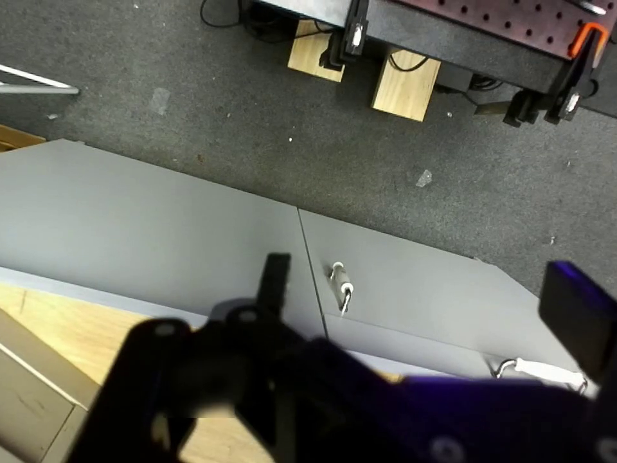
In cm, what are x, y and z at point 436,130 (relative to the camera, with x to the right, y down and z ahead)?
(36.8, -29.2, 135.6)

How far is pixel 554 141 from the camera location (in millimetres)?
1392

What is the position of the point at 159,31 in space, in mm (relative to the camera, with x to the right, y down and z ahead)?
(-388, -519, 1237)

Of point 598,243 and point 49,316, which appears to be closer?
point 49,316

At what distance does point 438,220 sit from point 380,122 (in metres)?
0.34

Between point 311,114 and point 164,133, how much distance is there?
405 millimetres

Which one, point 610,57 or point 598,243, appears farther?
point 598,243

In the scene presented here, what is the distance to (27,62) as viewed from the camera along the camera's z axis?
1.23m

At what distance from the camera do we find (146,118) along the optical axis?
4.211 feet

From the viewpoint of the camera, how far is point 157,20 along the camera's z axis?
123.1 cm

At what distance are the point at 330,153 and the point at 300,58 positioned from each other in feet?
0.89

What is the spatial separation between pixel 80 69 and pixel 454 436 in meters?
1.40

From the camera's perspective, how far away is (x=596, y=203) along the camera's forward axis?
144.6 centimetres

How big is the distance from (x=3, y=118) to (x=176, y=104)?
44.7 cm

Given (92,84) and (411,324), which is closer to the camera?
(411,324)

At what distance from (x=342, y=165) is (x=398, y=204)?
204 mm

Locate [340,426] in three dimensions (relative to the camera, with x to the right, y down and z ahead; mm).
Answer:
(5, 33, 79)

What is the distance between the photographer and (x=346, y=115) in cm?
132.5

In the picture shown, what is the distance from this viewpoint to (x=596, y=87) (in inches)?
20.75

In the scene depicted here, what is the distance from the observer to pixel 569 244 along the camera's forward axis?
1.47 metres

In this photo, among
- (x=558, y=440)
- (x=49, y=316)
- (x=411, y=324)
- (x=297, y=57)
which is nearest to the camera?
(x=558, y=440)

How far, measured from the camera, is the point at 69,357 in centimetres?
45.3

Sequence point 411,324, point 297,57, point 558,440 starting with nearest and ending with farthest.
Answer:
point 558,440 < point 411,324 < point 297,57
